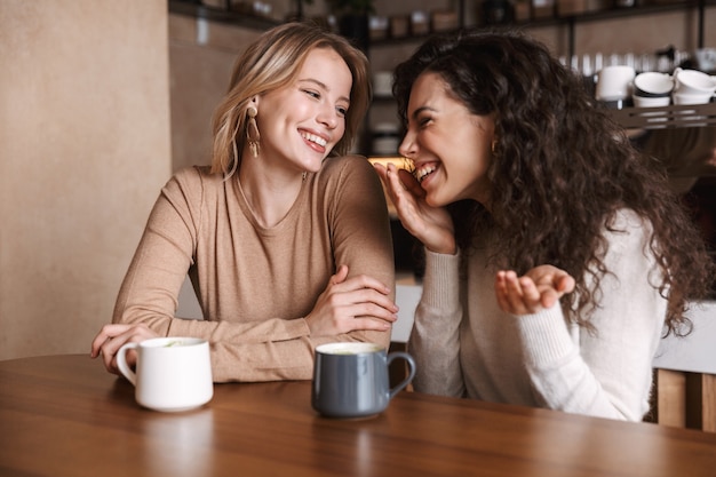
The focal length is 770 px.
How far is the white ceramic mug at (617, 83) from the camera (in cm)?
194.3
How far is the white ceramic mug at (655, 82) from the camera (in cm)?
188.6
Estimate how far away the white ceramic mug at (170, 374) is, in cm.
93.1
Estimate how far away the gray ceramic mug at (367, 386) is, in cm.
88.0
